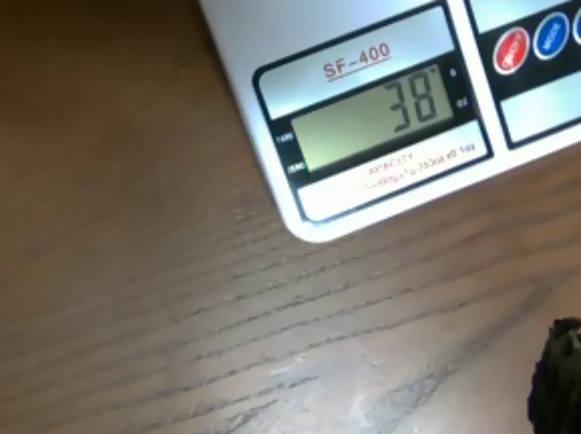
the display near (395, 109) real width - 1.8 cm.
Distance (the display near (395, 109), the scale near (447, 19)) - 3.3 cm.
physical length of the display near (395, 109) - 5.1 cm.
